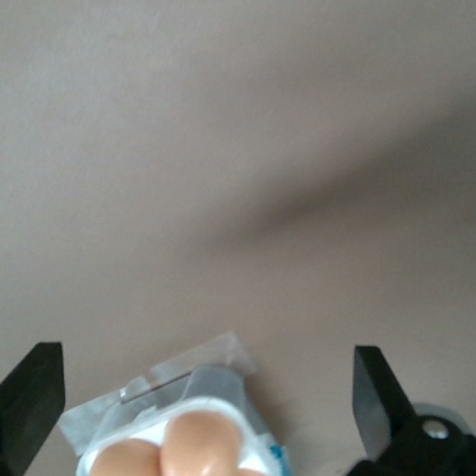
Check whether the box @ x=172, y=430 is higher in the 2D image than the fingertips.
No.
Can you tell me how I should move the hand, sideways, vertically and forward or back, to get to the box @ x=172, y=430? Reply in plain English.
To touch the box @ x=172, y=430, the robot must shift its gripper 2.6 centimetres to the left, 8.2 centimetres down and 8.2 centimetres forward.
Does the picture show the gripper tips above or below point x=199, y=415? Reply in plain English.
The gripper tips appear above point x=199, y=415 in the picture.
